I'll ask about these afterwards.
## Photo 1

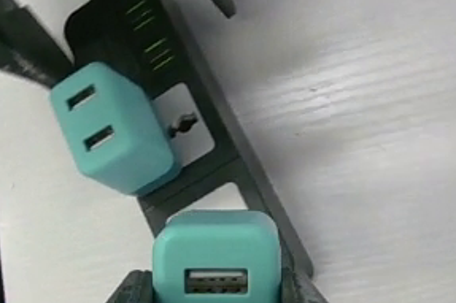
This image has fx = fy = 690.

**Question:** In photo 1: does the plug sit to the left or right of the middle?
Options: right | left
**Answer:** left

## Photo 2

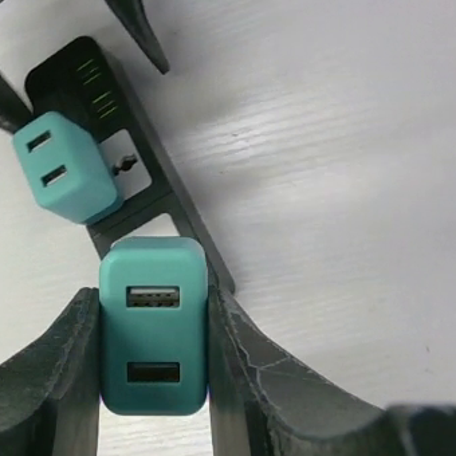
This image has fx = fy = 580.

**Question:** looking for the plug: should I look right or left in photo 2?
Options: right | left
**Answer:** left

